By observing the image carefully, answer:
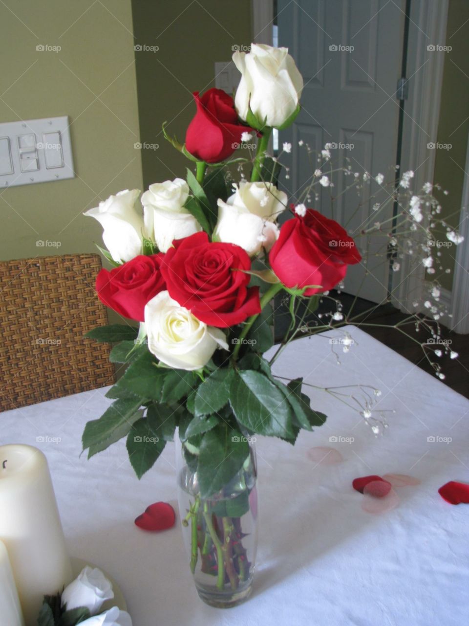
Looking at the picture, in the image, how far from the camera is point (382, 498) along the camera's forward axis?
80cm

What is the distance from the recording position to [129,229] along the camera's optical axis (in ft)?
1.87

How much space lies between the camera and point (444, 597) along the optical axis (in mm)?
667

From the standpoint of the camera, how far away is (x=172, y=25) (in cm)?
221

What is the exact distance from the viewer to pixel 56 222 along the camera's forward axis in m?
1.37

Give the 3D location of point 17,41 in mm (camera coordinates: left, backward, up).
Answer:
(417, -1213, 522)

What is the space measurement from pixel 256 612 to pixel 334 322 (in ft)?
5.57

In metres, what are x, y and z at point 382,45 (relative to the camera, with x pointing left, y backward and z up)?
(-0.60, -2.54, 1.07)

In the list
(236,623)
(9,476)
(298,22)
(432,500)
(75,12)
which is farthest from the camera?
(298,22)

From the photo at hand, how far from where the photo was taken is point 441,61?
2447mm

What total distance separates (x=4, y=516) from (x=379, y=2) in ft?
8.20

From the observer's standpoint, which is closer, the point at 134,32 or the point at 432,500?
the point at 432,500

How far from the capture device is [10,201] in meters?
1.32

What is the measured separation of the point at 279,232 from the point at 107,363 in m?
0.78

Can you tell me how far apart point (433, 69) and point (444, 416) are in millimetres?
1921

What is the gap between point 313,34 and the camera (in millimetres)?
2809

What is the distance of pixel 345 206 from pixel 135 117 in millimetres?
1721

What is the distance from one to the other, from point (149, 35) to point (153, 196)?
6.24 feet

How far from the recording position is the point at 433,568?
2.31 ft

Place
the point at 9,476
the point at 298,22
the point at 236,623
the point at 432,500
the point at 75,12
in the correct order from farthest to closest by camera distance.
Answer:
the point at 298,22 > the point at 75,12 > the point at 432,500 > the point at 236,623 > the point at 9,476

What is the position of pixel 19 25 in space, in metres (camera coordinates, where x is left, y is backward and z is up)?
(0.41, -1.20, 0.55)

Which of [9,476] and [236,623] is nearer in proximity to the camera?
[9,476]

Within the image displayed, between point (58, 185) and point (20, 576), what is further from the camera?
point (58, 185)
